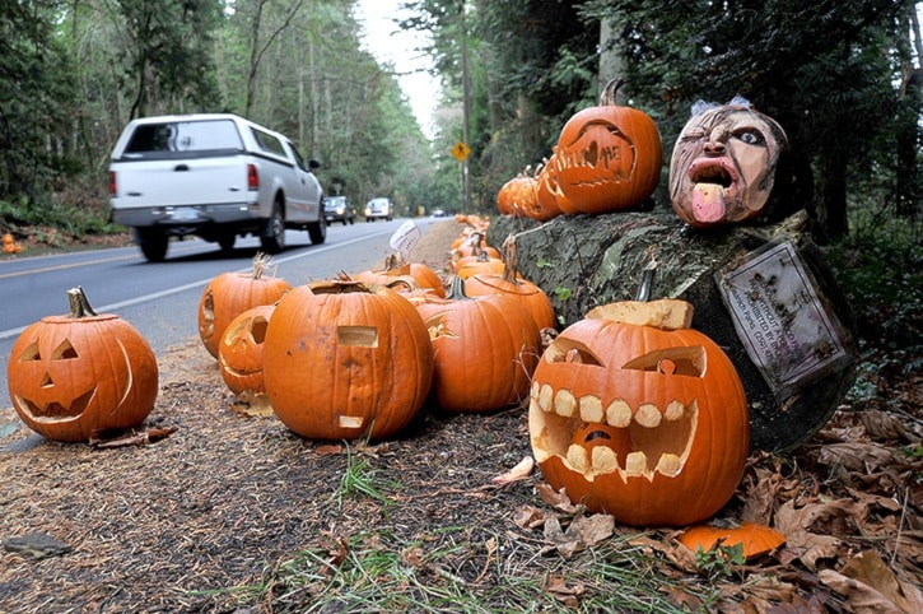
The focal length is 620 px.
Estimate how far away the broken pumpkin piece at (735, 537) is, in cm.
182.9
